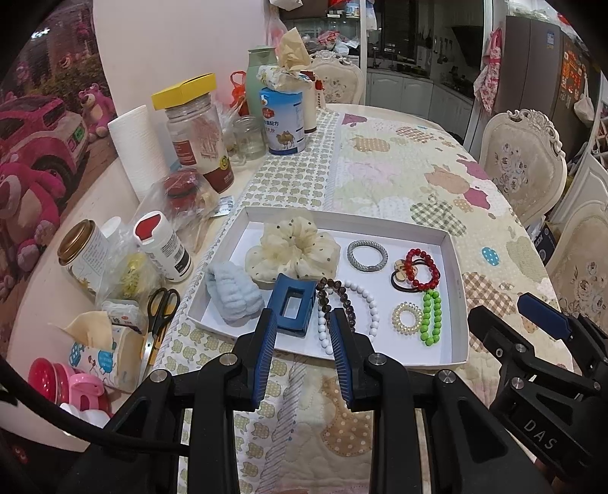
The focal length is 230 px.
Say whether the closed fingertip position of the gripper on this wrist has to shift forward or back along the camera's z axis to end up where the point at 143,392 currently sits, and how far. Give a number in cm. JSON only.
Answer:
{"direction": "back", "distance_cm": 7.6}

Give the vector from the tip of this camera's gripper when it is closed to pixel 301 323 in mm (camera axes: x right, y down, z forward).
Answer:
(-3, 40, 119)

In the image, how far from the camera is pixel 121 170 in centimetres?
32.4

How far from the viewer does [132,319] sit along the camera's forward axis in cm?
25.3

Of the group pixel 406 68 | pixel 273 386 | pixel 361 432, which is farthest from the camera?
pixel 406 68

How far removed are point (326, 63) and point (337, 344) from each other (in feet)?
5.22

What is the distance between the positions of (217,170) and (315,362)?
402 mm

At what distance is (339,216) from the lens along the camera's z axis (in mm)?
355

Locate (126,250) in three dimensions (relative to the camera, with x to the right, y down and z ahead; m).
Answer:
(-0.263, -0.007, 0.274)

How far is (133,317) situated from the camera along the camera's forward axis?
254mm

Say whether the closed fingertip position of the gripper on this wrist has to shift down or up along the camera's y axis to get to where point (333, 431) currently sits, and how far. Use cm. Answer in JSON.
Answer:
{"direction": "down", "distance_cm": 15.2}

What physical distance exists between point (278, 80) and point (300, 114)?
0.12m

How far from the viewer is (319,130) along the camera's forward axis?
0.65 m

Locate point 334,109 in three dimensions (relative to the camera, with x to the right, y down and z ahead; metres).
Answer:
(0.120, -0.585, 0.799)

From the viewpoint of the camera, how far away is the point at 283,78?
383 millimetres

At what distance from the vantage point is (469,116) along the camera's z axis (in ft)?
5.27

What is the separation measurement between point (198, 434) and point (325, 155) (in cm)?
57.8

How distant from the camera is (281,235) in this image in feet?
1.07

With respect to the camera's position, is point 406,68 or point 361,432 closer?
point 361,432

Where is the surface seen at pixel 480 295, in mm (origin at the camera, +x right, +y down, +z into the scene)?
(267, 60, 277)

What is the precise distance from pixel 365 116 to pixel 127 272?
0.85 meters

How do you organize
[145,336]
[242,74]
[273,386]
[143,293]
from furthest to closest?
[242,74]
[143,293]
[145,336]
[273,386]

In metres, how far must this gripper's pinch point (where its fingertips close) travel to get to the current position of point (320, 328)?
0.15

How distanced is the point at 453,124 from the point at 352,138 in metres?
2.39

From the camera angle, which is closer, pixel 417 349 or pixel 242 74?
pixel 417 349

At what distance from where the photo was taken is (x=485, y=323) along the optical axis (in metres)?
0.10

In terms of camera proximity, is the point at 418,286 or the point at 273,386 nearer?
the point at 273,386
